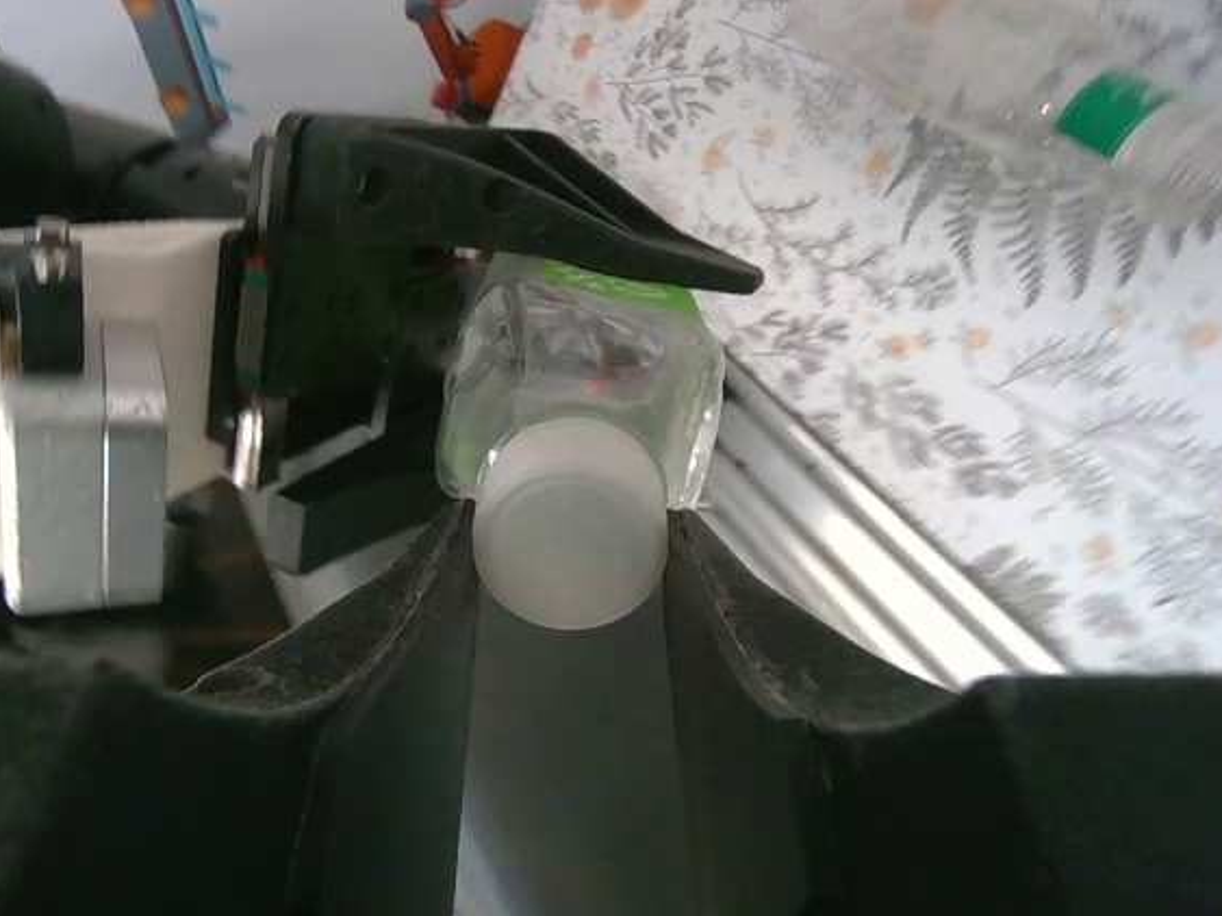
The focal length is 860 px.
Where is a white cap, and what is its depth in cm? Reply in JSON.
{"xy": [569, 530], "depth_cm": 13.7}
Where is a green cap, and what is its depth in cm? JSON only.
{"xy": [1116, 116], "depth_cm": 31.3}
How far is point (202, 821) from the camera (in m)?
0.047
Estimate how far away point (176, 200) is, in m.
0.210
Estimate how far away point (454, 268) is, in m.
0.237
